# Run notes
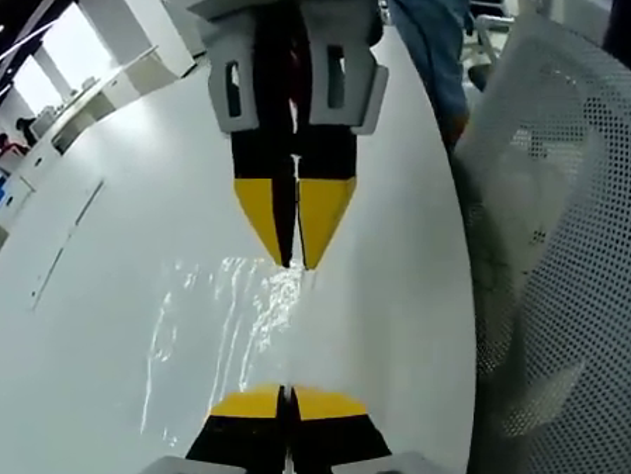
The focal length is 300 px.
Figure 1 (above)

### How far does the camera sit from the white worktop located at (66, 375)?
That's 22.3 centimeters.

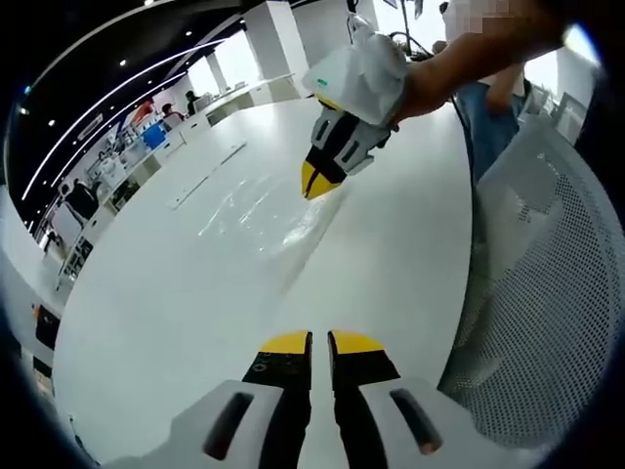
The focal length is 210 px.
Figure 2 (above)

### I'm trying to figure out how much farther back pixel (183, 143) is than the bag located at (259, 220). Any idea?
It's 148.7 centimeters farther away.

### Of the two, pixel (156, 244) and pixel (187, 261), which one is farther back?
Pixel (156, 244) is the farther one.

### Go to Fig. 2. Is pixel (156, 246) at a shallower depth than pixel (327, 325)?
no

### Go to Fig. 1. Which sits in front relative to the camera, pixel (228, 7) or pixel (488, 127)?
Closer: pixel (228, 7)

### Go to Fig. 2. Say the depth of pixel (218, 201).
Around 38.2 centimeters.

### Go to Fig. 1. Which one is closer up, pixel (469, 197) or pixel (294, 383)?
Pixel (294, 383) is in front.

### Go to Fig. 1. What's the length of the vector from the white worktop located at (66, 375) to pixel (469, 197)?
Best guess: 46.1 centimeters.

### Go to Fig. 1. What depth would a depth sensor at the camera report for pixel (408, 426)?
14.5 centimeters from the camera.

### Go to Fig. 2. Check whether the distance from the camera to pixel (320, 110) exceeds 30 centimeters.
yes

